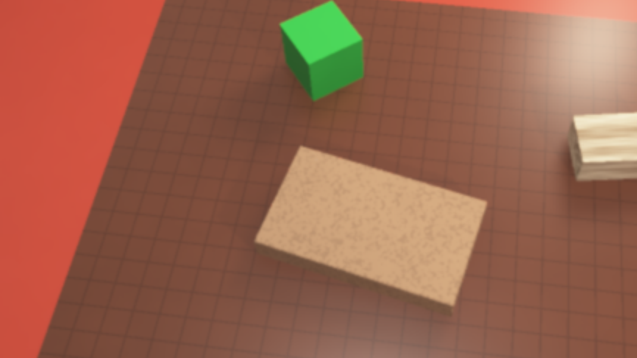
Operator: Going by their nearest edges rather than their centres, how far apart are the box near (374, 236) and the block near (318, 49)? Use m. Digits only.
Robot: 0.06
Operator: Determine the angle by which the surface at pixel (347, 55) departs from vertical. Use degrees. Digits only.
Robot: 1
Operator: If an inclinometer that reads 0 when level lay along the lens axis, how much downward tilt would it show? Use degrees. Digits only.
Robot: 58
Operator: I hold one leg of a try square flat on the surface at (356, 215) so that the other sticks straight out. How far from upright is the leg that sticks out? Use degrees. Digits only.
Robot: 0
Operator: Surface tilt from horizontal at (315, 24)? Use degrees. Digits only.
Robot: 0
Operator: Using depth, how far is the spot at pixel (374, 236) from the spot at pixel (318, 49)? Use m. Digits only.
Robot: 0.17
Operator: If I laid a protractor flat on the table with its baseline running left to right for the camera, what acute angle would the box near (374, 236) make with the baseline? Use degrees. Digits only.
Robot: 22
